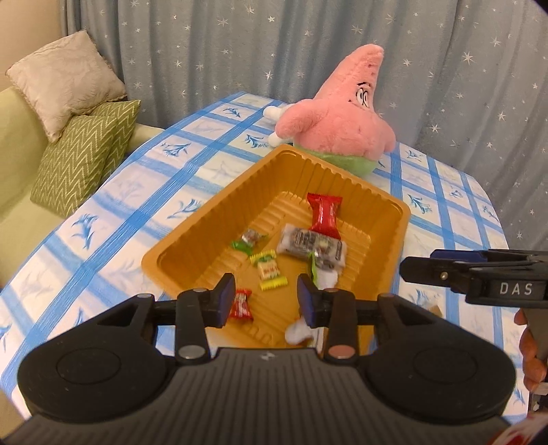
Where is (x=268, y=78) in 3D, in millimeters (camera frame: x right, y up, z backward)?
(1, 411, -683)

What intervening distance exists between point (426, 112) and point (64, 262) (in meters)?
0.829

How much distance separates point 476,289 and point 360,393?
115 mm

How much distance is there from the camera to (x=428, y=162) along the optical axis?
0.575m

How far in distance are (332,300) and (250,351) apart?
0.156ft

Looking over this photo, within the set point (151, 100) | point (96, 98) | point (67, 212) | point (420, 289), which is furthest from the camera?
point (151, 100)

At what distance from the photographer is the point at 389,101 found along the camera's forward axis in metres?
0.572

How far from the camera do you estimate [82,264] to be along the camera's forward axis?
26.1cm

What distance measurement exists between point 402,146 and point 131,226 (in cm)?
66.4

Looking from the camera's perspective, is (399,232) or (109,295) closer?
(109,295)

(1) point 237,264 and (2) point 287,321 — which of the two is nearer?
(2) point 287,321

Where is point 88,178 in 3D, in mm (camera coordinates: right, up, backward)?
(-572, 123, -667)

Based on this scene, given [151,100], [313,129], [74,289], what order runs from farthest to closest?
[151,100]
[313,129]
[74,289]

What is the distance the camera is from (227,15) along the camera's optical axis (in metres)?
0.586

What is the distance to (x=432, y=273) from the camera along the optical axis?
147 mm

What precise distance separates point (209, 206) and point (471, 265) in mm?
247

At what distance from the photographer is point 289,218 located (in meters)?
0.363

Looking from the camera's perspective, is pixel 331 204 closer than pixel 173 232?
No

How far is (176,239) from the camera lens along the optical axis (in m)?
0.239

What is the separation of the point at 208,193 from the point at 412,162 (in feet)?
1.643

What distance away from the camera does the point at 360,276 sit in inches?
11.75

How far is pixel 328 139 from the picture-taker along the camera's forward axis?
0.363 m

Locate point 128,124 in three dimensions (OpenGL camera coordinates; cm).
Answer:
(-50.5, 33.5, -78.7)
